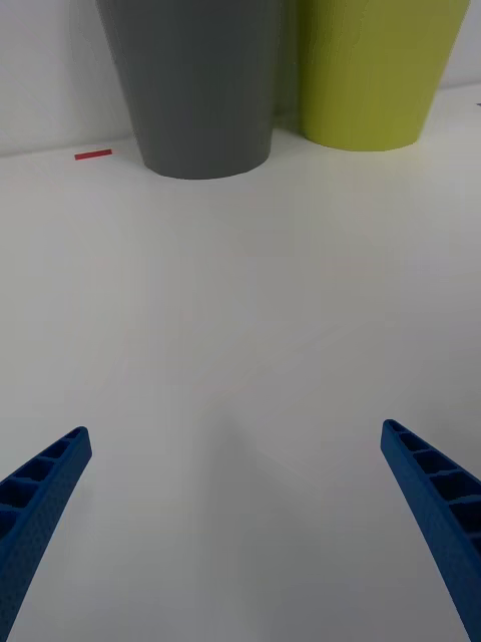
I need to know: is pixel (128, 448) nearer the camera than pixel (372, 314) is?
yep
Compute the depth of pixel (39, 623) in camera coordinates.
about 14.9 cm
I want to know how far pixel (442, 302) is from the camera.
about 26.9 cm
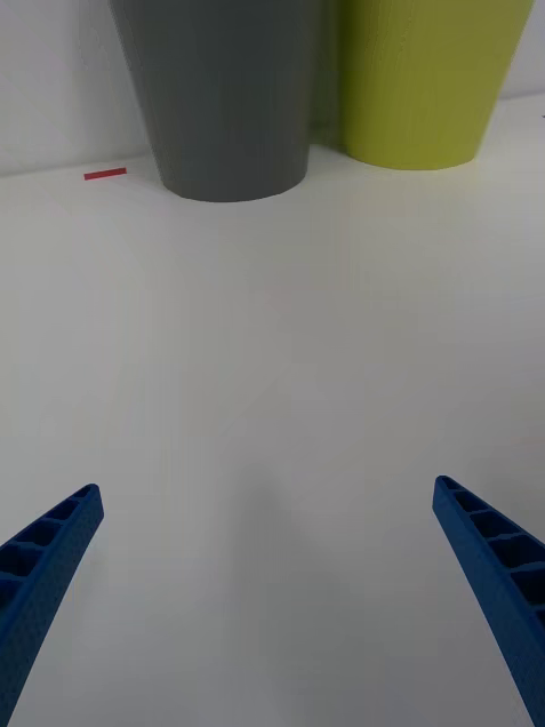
I need to know: is pixel (103, 567) nearer the camera than pixel (67, 152) is?
yep
Compute the depth of pixel (231, 646) in camera coordinates.
about 15.9 cm
I want to know how far pixel (239, 416) is from the camera.
about 23.6 cm
